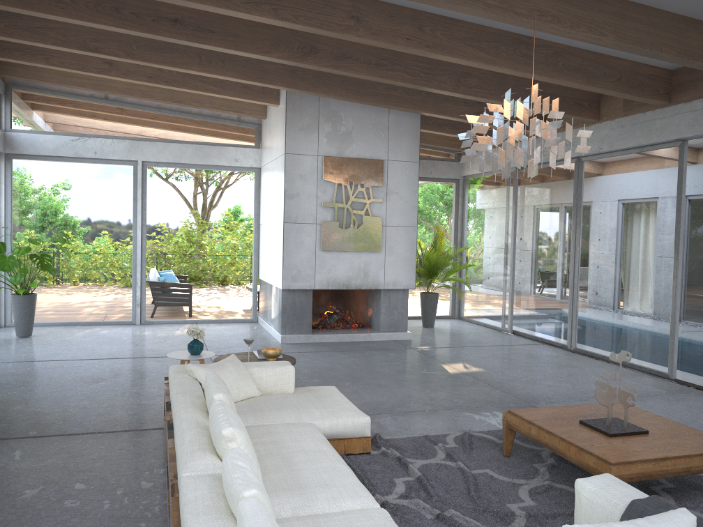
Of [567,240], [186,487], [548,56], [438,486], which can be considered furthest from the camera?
[567,240]

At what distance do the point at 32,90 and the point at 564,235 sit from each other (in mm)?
8362

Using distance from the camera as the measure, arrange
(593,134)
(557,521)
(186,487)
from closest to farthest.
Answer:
(186,487), (557,521), (593,134)

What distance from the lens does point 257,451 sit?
353cm

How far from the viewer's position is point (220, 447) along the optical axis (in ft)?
9.41

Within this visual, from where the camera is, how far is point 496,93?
7604 millimetres

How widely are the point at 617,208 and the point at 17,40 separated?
7.55 meters

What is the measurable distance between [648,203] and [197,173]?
6.88m

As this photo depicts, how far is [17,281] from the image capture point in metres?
8.31

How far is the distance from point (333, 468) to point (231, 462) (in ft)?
3.11

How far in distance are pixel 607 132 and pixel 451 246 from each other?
4.36m

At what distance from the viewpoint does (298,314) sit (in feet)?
29.4

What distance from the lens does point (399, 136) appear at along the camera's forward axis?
30.0 ft

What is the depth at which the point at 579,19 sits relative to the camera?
5.18 meters

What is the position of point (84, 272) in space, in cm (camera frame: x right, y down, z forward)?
(-429, 14, 995)

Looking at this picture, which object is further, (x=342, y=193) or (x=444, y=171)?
(x=444, y=171)

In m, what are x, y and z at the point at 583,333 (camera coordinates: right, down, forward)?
(3.22, 0.97, 8.59)

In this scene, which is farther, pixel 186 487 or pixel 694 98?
pixel 694 98

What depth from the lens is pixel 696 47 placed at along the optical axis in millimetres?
5564

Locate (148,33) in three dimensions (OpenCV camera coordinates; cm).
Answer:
(-209, -237, 637)

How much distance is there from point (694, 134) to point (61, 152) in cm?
880

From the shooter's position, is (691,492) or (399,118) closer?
(691,492)

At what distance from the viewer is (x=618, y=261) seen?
7962 mm
